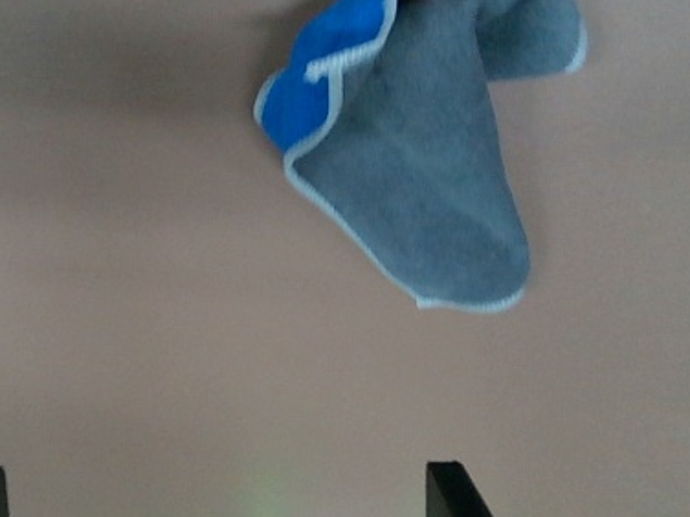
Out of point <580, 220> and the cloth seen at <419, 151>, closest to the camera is the cloth seen at <419, 151>.
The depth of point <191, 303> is 43 centimeters.
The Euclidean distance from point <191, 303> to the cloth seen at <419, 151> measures 18 centimeters.
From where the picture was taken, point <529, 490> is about 53 centimeters away.
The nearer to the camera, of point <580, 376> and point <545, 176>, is point <545, 176>.
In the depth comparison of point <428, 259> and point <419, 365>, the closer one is point <428, 259>.
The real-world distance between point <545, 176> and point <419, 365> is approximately 15 centimeters.
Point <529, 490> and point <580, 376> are 12 centimeters apart.
